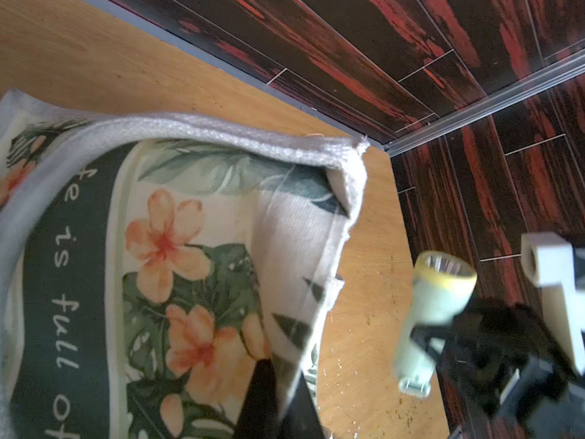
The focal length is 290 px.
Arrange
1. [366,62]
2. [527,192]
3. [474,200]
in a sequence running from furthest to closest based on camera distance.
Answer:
[474,200] > [527,192] > [366,62]

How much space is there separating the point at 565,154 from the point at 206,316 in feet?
2.942

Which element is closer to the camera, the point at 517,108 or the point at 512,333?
the point at 512,333

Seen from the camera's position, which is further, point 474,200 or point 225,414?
point 474,200

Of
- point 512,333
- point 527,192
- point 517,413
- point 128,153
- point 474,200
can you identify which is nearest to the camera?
point 128,153

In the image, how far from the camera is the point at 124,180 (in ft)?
0.407

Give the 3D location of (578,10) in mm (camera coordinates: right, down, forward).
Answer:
(502, -348, 540)

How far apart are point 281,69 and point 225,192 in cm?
50.8

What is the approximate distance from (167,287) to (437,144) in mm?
935

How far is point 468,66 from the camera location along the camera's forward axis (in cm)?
64.5

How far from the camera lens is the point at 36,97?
0.273 metres

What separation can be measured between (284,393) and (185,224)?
0.230 ft

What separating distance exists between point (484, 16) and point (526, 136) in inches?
14.41

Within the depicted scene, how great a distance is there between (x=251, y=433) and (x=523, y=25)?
0.748 m

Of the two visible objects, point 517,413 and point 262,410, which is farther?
point 517,413

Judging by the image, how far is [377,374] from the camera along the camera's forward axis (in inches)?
24.23

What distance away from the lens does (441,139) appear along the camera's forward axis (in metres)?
0.877

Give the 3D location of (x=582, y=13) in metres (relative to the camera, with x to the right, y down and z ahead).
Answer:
(0.516, -0.348, 0.548)

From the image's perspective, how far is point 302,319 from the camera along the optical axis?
3.28 inches

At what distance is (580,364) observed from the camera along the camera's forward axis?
22.5 cm

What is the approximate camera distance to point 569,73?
67.7 centimetres

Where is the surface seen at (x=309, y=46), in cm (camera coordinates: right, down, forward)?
(2.8, -28.9, 50.9)

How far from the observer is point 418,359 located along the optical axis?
10.55 inches
